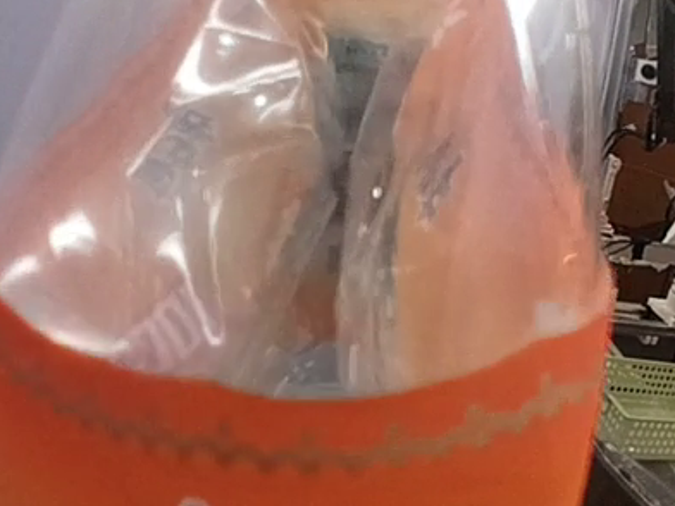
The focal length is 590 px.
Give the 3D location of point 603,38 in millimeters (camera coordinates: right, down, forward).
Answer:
(403, -312, 778)

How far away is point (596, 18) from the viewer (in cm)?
77.0

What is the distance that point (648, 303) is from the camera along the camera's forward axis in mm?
1426

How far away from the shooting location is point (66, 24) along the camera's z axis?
827 millimetres

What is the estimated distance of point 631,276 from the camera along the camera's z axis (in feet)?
4.697

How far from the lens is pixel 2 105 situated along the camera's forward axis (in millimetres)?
875

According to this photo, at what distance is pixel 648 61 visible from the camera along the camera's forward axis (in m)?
0.773

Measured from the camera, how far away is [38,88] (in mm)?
863

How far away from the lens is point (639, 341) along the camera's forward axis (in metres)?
1.283

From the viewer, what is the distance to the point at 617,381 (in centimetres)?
97.8
